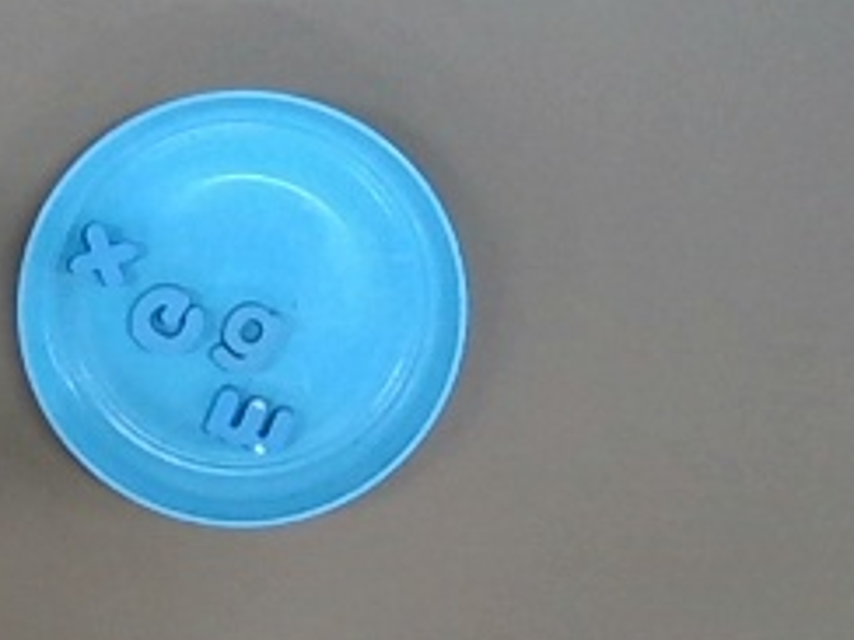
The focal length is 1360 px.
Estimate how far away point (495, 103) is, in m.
0.606
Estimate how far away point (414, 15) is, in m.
0.599
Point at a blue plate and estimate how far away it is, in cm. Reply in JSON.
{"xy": [323, 204], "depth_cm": 60.8}
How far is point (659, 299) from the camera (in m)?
0.623
